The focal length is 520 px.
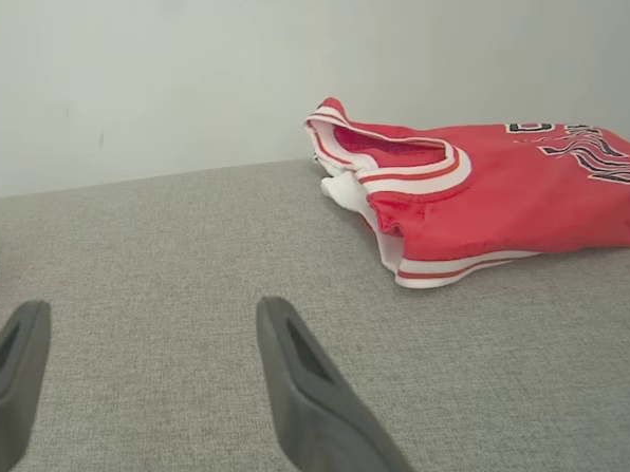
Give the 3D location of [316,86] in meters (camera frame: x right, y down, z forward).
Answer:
(-0.003, -0.167, 0.628)

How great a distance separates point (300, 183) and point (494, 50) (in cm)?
34.3

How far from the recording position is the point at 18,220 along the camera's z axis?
0.36 metres

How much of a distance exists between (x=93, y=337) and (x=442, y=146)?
0.868 ft

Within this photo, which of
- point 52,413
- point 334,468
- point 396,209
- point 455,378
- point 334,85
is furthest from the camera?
point 334,85

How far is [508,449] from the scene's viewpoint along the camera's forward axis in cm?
20.9

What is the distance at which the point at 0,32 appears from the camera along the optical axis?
52.6cm

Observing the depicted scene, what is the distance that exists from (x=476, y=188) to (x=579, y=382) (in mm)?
131

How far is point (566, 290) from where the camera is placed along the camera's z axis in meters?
0.29

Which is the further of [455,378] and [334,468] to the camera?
[455,378]

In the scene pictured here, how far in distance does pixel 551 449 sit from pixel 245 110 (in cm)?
49.7

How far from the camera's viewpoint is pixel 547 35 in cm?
65.8

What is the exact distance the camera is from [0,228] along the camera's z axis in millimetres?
350

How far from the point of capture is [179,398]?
0.701 ft

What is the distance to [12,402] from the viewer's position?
7.3cm

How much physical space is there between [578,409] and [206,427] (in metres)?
0.15

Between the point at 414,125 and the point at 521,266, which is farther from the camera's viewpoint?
the point at 414,125

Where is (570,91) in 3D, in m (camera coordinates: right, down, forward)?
(0.274, -0.157, 0.691)

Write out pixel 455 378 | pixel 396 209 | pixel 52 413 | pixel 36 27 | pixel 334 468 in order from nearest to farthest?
pixel 334 468 → pixel 52 413 → pixel 455 378 → pixel 396 209 → pixel 36 27

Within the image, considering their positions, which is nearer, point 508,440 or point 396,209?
point 508,440

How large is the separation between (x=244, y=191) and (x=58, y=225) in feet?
0.47

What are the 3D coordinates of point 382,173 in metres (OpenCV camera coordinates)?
(0.035, -0.034, 0.319)

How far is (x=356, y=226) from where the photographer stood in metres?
0.35
